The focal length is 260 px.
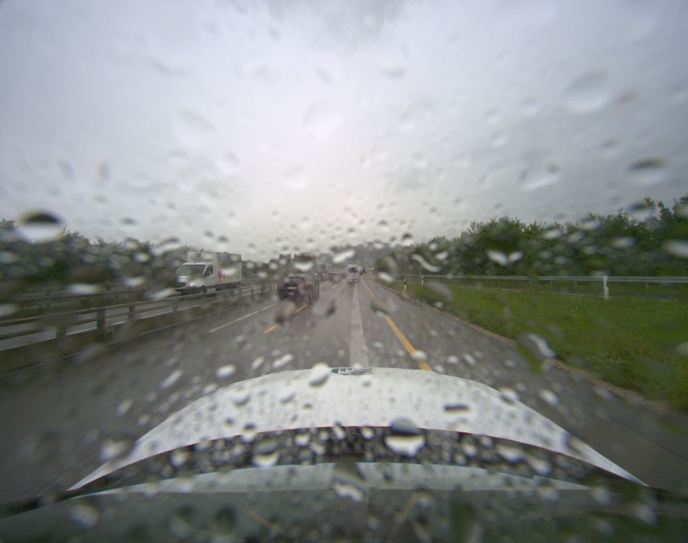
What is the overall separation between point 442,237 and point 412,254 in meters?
11.4

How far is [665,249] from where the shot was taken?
17786 millimetres

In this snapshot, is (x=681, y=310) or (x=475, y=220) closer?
(x=681, y=310)

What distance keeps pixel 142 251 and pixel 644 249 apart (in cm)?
6610

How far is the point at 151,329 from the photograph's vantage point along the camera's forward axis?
6759 mm

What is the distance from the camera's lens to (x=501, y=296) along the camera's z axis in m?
13.6

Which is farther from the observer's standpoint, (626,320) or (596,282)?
(596,282)

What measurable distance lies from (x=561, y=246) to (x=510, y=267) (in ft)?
22.6

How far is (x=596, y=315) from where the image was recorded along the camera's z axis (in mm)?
7863

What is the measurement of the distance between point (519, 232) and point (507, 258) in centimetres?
373

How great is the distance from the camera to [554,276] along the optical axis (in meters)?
20.8

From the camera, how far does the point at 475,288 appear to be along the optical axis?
60.0ft

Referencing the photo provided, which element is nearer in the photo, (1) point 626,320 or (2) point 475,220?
(1) point 626,320

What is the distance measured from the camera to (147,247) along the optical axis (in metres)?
47.9

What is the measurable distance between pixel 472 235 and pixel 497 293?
2897 cm

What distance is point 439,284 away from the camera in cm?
2360

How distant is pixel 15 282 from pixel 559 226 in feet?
193

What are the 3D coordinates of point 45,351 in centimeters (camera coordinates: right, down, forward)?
(-532, 141, 451)

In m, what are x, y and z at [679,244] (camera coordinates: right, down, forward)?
(20.93, -1.58, 16.28)

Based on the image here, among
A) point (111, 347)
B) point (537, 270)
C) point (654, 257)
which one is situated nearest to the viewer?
point (111, 347)

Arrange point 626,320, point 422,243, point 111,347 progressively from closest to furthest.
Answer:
point 111,347 < point 626,320 < point 422,243

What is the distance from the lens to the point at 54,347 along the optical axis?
4.63 m

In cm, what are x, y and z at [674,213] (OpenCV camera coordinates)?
(2099, -359, 1658)
